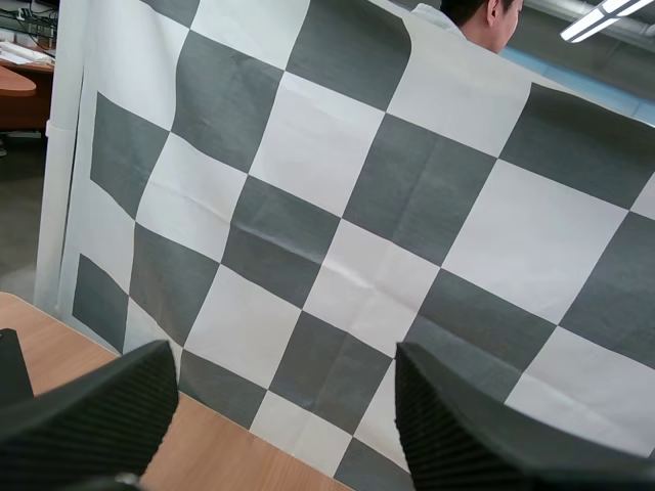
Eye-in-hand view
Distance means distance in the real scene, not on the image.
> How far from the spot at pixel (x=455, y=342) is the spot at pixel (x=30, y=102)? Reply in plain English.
A string stretched from the spot at pixel (x=30, y=102) to the spot at pixel (x=455, y=342) would measure 288.5 centimetres.
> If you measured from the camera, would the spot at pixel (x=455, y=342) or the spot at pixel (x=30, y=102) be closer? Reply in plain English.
In this photo, of the spot at pixel (x=455, y=342) and the spot at pixel (x=30, y=102), the one closer to the camera is the spot at pixel (x=455, y=342).
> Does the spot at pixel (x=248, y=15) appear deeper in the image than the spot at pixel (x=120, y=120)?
No.
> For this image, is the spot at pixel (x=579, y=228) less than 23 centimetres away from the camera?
No.
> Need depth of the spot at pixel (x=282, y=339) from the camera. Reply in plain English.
In camera coordinates, the spot at pixel (x=282, y=339) has a depth of 63.3 centimetres.
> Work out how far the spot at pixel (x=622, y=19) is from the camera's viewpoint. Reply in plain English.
In camera coordinates, the spot at pixel (x=622, y=19) has a depth of 380.0 centimetres.
